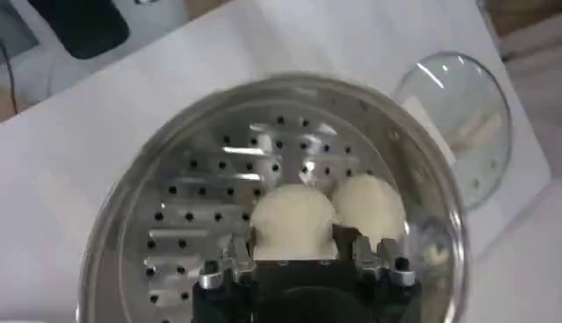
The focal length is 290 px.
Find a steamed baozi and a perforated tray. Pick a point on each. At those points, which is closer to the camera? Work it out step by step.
Steamed baozi: pixel (294, 219), depth ≈ 20.0 cm
Perforated tray: pixel (220, 188), depth ≈ 25.2 cm
Depths: 20.0 < 25.2
Closer to the camera: steamed baozi
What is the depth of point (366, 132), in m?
0.281
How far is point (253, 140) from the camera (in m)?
0.261
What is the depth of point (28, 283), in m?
0.333
